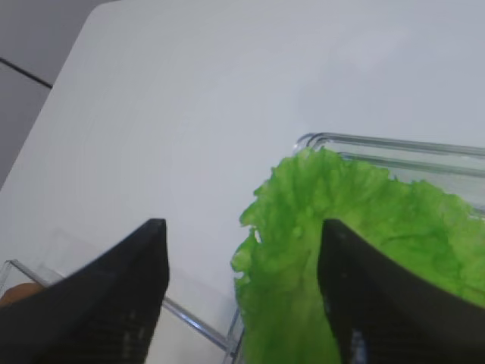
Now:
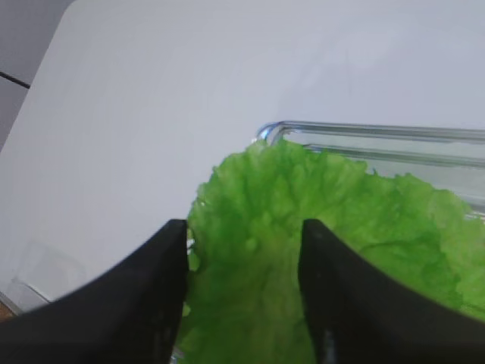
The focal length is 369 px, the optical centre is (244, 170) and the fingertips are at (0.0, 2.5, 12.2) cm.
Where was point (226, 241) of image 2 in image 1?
[279, 227]
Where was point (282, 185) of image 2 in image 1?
[321, 185]
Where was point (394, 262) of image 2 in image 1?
[409, 252]
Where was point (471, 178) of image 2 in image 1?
[475, 186]
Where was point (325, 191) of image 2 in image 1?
[354, 192]
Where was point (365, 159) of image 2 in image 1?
[388, 167]
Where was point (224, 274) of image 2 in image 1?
[277, 254]
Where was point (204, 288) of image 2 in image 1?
[264, 262]
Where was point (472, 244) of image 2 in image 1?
[474, 239]
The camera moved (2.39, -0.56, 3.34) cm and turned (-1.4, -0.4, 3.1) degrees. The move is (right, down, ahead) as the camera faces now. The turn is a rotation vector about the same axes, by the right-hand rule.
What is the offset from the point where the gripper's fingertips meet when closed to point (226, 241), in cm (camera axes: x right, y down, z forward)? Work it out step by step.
Match in image 1: (279, 227)
Lens distortion: small
Corrected for the turn = (279, 227) rotated by (1.4, 0.4, -3.1) degrees = (284, 216)
Shift in x = 284 - 226 = 58 px
Pixels from centre = 284 - 244 = 40 px
Depth = (focal length · move right - pixels from centre · move ahead) / shift = (369 · 2.39 - 40 · 3.34) / 58 = (881.91 - 133.6) / 58 = 748.31 / 58 = 12.9 cm
Right of the camera = (x - centre x) · depth / focal length = (226 - 244) · 12.9 / 369 = -0.6 cm
Down from the camera = (y - centre y) · depth / focal length = (241 - 170) · 12.9 / 369 = 2.5 cm
Offset = (right, down, depth) - fingertips = (-0.6, 2.5, 12.9) - (0.0, 2.5, 12.2) = (-0.6, 0.0, 0.7) cm
Between the fingers? maybe
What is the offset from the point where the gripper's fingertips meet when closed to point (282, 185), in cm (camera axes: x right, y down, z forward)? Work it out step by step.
Match in image 1: (321, 185)
Lens distortion: small
Corrected for the turn = (321, 185) rotated by (1.4, 0.4, -3.1) degrees = (324, 172)
Shift in x = 324 - 282 = 42 px
Pixels from centre = 324 - 244 = 80 px
Depth = (focal length · move right - pixels from centre · move ahead) / shift = (369 · 2.39 - 80 · 3.34) / 42 = (881.91 - 267.2) / 42 = 614.71 / 42 = 14.6 cm
Right of the camera = (x - centre x) · depth / focal length = (282 - 244) · 14.6 / 369 = 1.5 cm
Down from the camera = (y - centre y) · depth / focal length = (185 - 170) · 14.6 / 369 = 0.6 cm
Offset = (right, down, depth) - fingertips = (1.5, 0.6, 14.6) - (0.0, 2.5, 12.2) = (1.5, -1.9, 2.4) cm
Between the fingers? no
